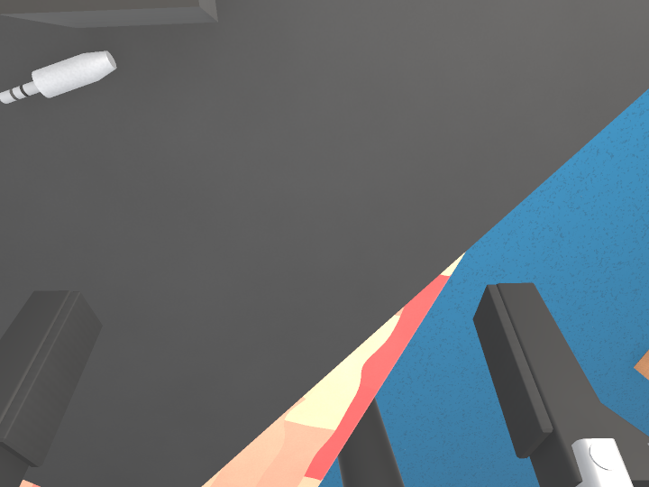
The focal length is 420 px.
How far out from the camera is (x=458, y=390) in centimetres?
130.2

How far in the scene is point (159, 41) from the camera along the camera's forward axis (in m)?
0.14

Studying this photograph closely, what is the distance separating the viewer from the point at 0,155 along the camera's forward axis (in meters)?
0.15

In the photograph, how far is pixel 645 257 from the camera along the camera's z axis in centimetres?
119.3

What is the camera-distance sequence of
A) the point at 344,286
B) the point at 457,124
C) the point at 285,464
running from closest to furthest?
1. the point at 457,124
2. the point at 344,286
3. the point at 285,464

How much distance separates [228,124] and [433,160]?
81mm

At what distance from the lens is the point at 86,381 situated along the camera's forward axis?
0.617ft

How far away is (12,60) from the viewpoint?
13.6cm

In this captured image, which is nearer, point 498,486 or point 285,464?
point 285,464

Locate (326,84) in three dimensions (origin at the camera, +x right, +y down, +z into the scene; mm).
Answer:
(1, -58, 152)

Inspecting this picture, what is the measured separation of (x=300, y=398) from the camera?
209mm

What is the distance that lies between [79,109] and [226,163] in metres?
0.05

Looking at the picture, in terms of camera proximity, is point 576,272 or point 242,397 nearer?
point 242,397

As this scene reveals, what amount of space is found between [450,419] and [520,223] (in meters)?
0.68

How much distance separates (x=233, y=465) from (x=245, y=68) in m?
0.20

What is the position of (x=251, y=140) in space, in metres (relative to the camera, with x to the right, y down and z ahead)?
(-0.027, -0.038, 0.156)

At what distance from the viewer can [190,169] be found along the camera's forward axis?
157 millimetres
